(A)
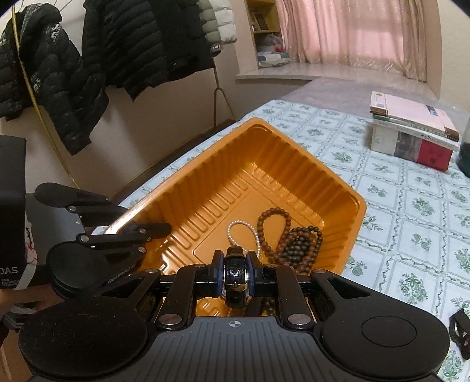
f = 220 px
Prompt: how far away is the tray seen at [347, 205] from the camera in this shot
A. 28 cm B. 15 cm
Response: A.

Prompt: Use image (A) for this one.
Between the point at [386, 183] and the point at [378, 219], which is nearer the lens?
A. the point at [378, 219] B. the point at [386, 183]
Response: A.

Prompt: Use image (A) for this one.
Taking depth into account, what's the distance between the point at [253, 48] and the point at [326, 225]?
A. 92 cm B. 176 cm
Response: B.

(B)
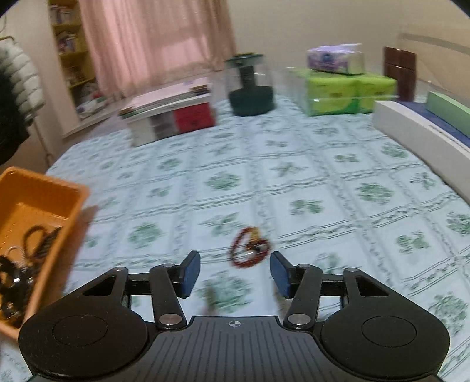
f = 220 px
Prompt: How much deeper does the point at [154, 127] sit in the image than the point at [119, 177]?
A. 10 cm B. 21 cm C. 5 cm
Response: A.

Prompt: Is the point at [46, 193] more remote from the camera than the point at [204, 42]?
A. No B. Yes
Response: A.

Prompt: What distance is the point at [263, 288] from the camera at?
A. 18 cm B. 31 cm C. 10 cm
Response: A.

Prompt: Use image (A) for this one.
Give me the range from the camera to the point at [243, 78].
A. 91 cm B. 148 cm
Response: B.

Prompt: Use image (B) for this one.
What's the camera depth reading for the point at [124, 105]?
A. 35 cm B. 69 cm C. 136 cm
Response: C.

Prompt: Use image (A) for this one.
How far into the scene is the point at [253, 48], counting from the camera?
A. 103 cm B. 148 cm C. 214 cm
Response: B.

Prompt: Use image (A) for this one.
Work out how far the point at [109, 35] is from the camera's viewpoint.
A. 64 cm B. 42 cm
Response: A.

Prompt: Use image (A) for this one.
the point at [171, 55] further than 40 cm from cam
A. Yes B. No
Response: A.

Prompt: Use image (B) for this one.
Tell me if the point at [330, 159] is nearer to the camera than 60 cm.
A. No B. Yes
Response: B.

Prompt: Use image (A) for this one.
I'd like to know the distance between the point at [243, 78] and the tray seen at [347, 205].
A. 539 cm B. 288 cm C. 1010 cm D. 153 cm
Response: D.

